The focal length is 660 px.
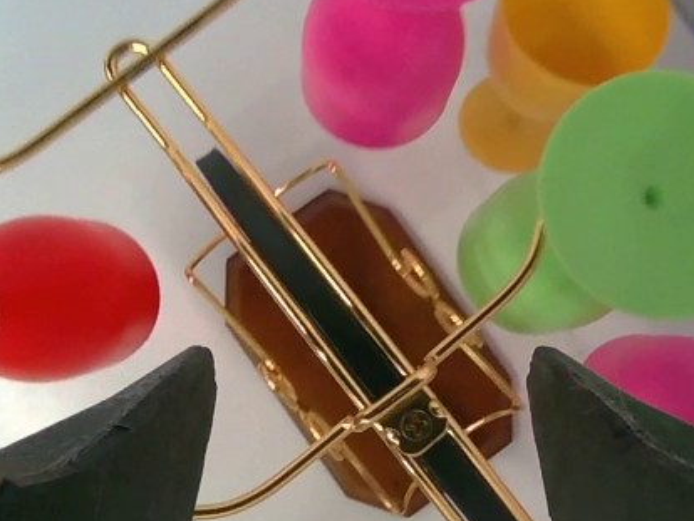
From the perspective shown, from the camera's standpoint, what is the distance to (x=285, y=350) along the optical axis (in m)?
0.451

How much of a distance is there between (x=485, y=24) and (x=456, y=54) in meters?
0.223

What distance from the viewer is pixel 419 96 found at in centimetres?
29.7

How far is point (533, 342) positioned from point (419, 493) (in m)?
0.132

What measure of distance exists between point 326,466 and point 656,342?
0.777 feet

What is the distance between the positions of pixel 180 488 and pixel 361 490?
1.125ft

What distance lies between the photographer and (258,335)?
45.4 centimetres

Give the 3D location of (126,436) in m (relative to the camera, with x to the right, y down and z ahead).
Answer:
(-0.032, 0.026, 0.096)

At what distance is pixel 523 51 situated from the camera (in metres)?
0.338

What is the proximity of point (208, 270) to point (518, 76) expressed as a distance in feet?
0.825

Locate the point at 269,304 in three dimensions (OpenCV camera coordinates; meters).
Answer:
(-0.053, 0.030, 0.454)

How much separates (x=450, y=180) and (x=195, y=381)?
36.8 cm

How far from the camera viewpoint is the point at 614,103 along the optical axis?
19.3cm

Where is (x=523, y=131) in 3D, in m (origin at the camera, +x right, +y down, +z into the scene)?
(0.129, -0.094, 0.475)

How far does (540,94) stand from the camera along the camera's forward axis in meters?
0.329

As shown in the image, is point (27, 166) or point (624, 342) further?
point (27, 166)

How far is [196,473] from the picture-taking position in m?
0.133

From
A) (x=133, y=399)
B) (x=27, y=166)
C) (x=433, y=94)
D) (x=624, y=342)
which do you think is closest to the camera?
(x=133, y=399)

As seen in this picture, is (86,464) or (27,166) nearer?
(86,464)

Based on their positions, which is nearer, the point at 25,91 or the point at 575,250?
the point at 575,250

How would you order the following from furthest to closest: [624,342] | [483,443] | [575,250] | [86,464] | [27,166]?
1. [27,166]
2. [483,443]
3. [624,342]
4. [575,250]
5. [86,464]

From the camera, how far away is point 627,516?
9.0 centimetres

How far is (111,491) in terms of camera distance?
3.57 inches
